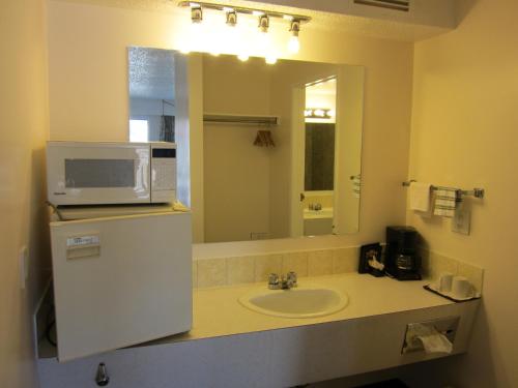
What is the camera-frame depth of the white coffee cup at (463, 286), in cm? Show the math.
Edges: (462, 276), (462, 299)
Physical size parallel to the image plane ≈ 11.9 cm
Size in the image = 299 − 276 = 23 px
Focal length ≈ 390 px
Distance = focal length × physical size / size in the image = 390 × 11.9 / 23 = 201.8 cm
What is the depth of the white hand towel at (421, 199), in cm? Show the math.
Edges: (420, 182), (420, 212)
Physical size parallel to the image plane ≈ 17.4 cm
Size in the image = 212 − 182 = 30 px
Distance = focal length × physical size / size in the image = 390 × 17.4 / 30 = 226.2 cm
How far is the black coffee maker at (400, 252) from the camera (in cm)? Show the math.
Edges: (403, 225), (403, 280)
Physical size parallel to the image plane ≈ 32.3 cm
Size in the image = 280 − 225 = 55 px
Distance = focal length × physical size / size in the image = 390 × 32.3 / 55 = 229.0 cm
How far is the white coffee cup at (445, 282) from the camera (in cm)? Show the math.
Edges: (445, 273), (445, 292)
Physical size parallel to the image plane ≈ 9.9 cm
Size in the image = 292 − 273 = 19 px
Distance = focal length × physical size / size in the image = 390 × 9.9 / 19 = 203.2 cm
